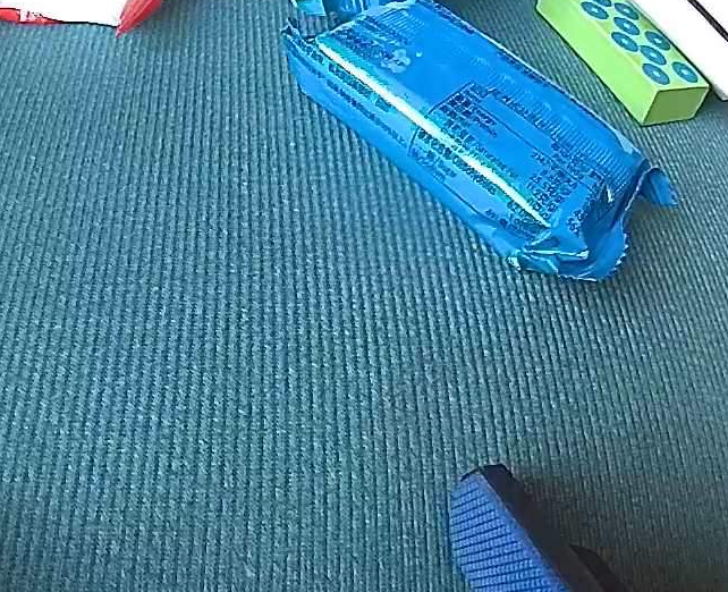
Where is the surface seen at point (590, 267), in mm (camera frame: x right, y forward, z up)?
(49, 146, 6)

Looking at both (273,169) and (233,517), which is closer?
(233,517)

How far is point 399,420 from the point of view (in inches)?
5.13

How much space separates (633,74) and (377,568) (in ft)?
0.526

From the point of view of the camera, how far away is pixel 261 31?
0.192 meters

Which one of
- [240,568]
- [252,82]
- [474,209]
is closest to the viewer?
[240,568]

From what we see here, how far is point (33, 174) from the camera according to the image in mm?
146

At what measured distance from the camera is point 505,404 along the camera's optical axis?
137 mm

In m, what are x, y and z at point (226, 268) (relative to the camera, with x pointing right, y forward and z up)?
(-0.028, 0.142, 0.006)

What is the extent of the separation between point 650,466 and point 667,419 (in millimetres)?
13

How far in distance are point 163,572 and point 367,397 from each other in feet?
0.161

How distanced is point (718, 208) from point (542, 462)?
107 millimetres

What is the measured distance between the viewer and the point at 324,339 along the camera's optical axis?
0.449ft

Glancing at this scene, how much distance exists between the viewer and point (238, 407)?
12.5 centimetres

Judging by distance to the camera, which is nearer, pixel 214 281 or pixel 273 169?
pixel 214 281

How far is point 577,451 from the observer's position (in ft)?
0.442

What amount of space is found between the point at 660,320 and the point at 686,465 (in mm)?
36

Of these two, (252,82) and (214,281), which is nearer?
(214,281)

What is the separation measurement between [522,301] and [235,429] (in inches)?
2.72

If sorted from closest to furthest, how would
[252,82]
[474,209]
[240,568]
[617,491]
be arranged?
[240,568]
[617,491]
[474,209]
[252,82]

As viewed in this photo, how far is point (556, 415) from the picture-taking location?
0.138m

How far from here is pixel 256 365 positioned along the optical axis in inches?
5.13

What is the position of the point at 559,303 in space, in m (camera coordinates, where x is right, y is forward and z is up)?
(0.045, 0.155, -0.002)
